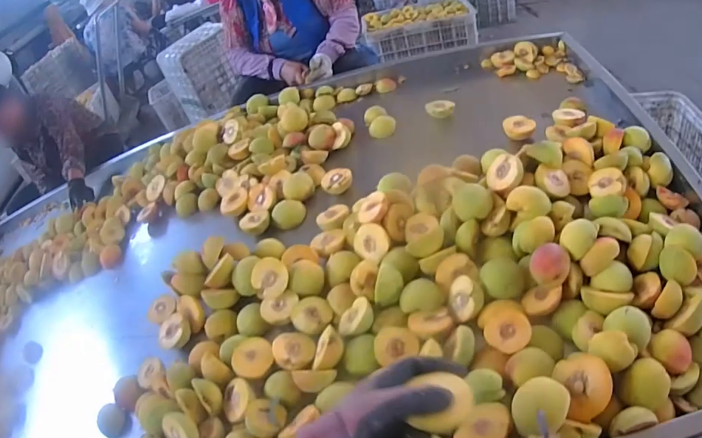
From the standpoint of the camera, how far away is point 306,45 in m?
1.341

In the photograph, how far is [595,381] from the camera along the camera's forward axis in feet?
1.319

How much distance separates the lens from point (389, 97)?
115.7 centimetres

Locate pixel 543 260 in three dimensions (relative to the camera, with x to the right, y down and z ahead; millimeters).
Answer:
(245, 49, 540)

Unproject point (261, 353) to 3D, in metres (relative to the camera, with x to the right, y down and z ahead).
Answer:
(-0.130, 0.185, 0.611)

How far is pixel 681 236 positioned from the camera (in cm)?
48.4

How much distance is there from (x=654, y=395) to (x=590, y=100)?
29.35 inches

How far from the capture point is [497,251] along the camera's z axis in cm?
63.2

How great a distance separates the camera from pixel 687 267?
46.3 centimetres

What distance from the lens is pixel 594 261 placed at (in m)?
0.521

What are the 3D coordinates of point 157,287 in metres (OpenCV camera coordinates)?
(-0.430, 0.136, 0.924)

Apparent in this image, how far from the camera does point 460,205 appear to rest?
0.658m

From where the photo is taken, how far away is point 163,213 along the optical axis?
1099 millimetres
